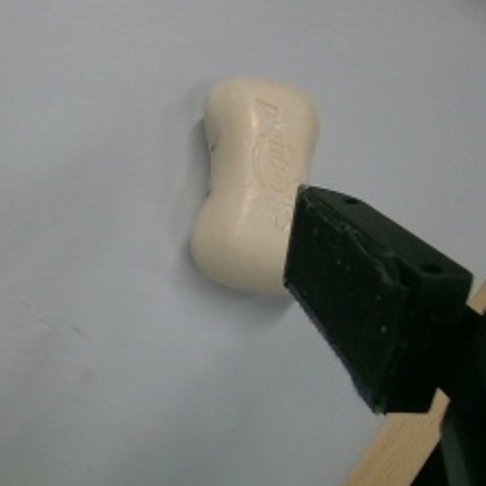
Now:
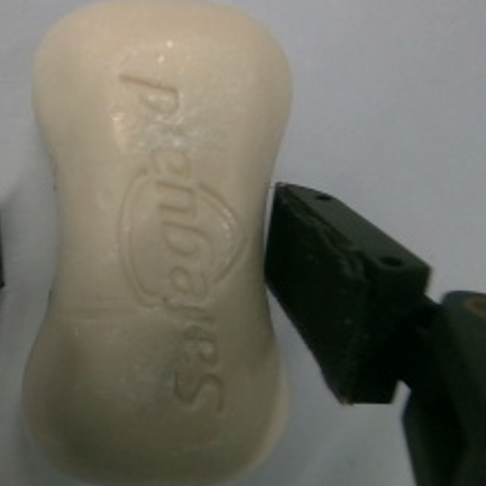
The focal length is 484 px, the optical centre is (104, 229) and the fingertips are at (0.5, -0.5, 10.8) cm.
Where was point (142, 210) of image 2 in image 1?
[263, 149]
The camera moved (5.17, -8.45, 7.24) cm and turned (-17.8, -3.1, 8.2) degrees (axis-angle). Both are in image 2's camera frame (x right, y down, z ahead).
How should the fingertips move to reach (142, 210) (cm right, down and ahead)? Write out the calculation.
In image 1: (263, 149)
Lens distortion: small
Corrected for the turn = (263, 149) rotated by (17.8, 3.1, -8.2) degrees = (287, -51)
Parallax in y = -51 - 210 = -261 px
Pixels from centre = -51 - 229 = -280 px
Depth = (focal length * move down - pixels from centre * move ahead) / parallax = (484 * (-8.45) - (-280) * 7.24) / (-261) = (-4089.8 - (-2027.2)) / (-261) = -2062.6 / (-261) = 7.9 cm
Right of the camera = (x - centre x) * depth / focal length = (142 - 104) * 7.9 / 484 = 0.6 cm
Down from the camera = (y - centre y) * depth / focal length = (210 - 229) * 7.9 / 484 = -0.3 cm
Offset = (right, down, depth) - fingertips = (0.6, -0.3, 7.9) - (0.5, -0.5, 10.8) = (0.1, 0.2, -2.9) cm
Between the fingers? maybe
